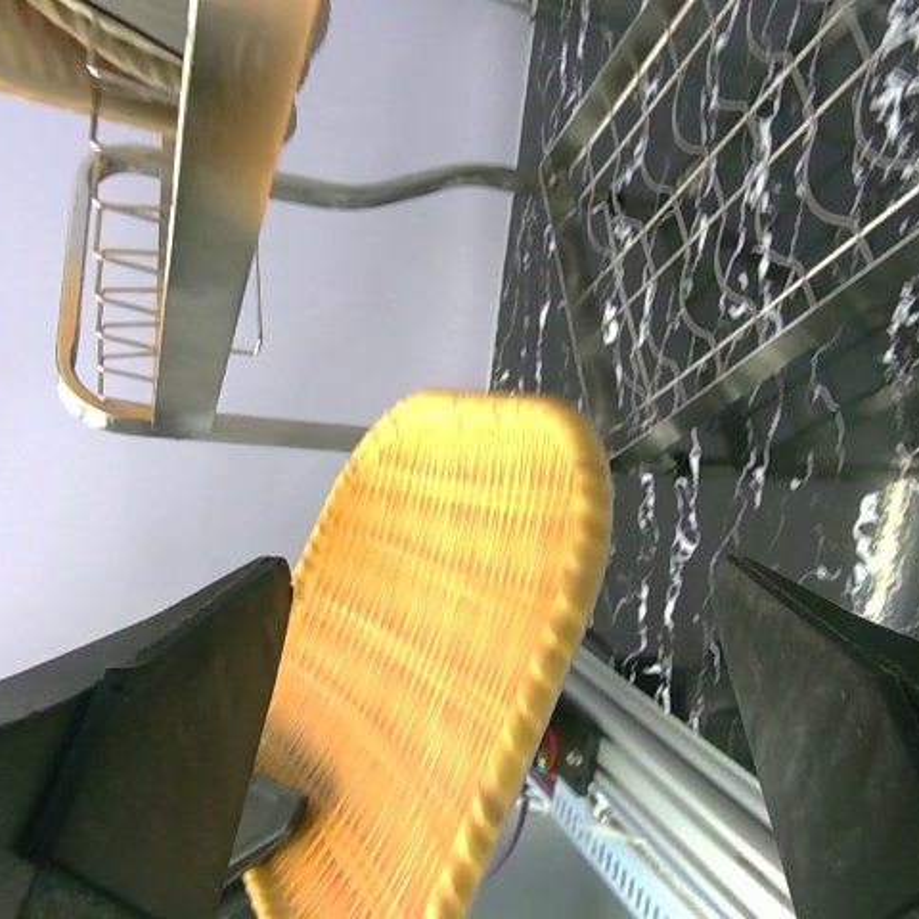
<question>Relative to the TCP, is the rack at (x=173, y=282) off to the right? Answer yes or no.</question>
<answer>no</answer>
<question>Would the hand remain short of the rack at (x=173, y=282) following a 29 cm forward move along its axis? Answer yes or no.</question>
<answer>no</answer>
